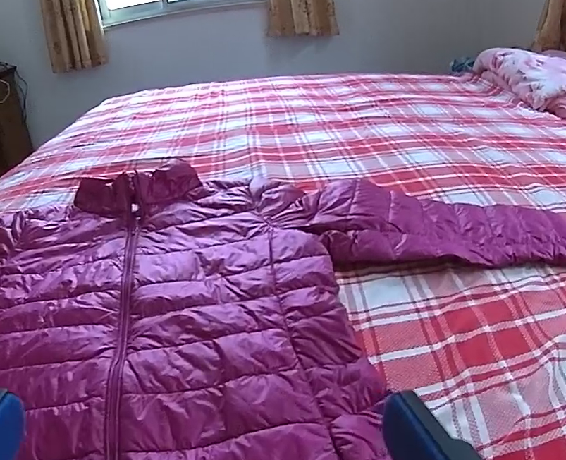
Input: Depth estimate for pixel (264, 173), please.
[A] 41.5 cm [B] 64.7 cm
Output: B
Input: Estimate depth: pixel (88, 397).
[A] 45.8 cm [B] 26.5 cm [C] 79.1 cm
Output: B
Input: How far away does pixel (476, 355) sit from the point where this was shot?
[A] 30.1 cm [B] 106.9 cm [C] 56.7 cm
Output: A
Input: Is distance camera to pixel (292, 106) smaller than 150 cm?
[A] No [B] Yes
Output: B
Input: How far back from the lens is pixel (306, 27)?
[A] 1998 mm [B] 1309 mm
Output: A
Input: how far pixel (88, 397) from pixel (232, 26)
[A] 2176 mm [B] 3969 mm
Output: A
